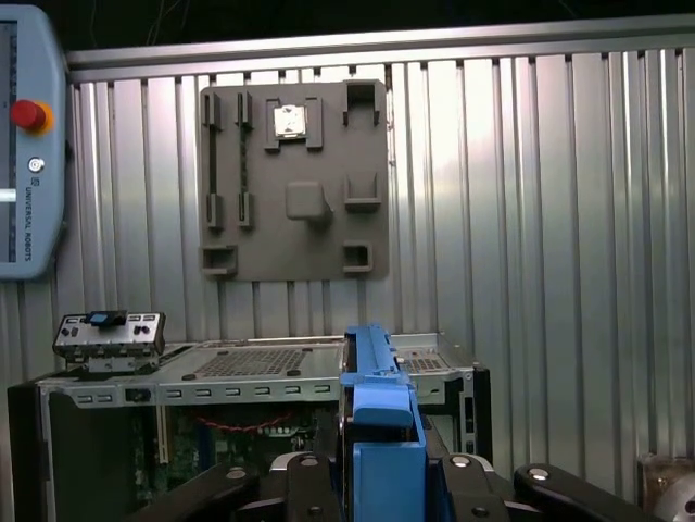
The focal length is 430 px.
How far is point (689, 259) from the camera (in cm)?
46.6
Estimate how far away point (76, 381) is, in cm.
33.4
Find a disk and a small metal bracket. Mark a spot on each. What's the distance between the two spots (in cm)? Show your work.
Disk: at (375, 397), depth ≈ 13.1 cm
Small metal bracket: at (108, 332), depth ≈ 35.8 cm
Gap across the image ≈ 20.8 cm
Depth gap = 35.8 − 13.1 = 22.7 cm
Straight-line distance = √(gap across the image² + depth gap²) = √(20.8² + 22.7²) = 30.8 cm
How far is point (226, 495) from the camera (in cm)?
9.7
